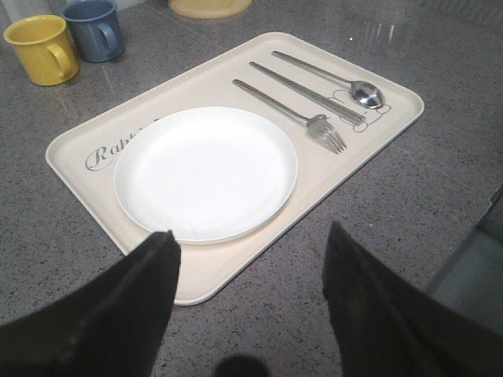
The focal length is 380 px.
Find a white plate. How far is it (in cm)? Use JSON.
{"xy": [207, 173], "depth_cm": 40.4}
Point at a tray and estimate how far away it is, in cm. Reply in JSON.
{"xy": [82, 155], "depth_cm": 43.0}
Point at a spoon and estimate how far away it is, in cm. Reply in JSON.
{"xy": [365, 93], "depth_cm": 48.2}
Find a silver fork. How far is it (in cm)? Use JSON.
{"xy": [320, 129], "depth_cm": 43.5}
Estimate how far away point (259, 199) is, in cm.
37.8
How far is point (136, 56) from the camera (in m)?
0.577
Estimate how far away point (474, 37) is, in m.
0.583
